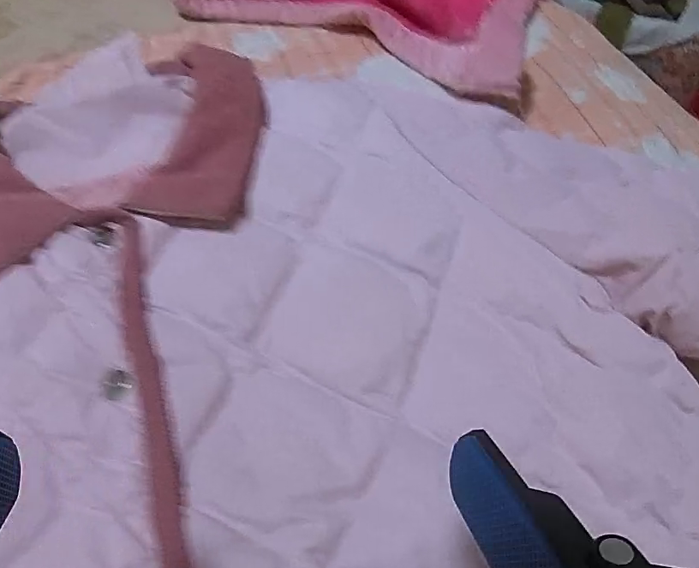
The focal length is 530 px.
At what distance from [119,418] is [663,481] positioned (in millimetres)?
242

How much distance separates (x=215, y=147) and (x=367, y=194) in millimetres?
93

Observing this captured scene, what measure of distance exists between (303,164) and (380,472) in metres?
0.180

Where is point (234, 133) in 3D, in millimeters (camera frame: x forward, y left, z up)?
(302, 67, 91)

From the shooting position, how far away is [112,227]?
0.265m

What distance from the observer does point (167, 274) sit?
9.85 inches

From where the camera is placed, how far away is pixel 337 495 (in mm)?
191

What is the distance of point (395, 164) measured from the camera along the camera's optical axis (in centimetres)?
30.4

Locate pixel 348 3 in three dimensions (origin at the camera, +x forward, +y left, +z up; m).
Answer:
(0.452, -0.010, 0.264)

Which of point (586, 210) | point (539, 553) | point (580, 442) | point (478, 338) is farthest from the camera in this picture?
point (586, 210)

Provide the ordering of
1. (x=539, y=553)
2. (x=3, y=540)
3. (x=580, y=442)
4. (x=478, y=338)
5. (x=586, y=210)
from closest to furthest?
(x=539, y=553), (x=3, y=540), (x=580, y=442), (x=478, y=338), (x=586, y=210)

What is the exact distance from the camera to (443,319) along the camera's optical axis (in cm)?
24.2

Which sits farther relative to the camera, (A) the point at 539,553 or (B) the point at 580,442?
(B) the point at 580,442

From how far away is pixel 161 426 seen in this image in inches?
7.97

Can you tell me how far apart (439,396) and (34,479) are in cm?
17.5

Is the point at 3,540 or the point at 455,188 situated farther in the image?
the point at 455,188

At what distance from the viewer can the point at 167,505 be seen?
18.2cm

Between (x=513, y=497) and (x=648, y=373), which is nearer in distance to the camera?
(x=513, y=497)

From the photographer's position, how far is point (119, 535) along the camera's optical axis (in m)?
0.171

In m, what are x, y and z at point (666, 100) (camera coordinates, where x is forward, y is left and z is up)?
(0.450, -0.337, 0.183)

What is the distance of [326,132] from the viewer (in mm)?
319

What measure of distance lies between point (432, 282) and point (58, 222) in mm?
201

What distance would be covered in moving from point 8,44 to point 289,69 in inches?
13.25
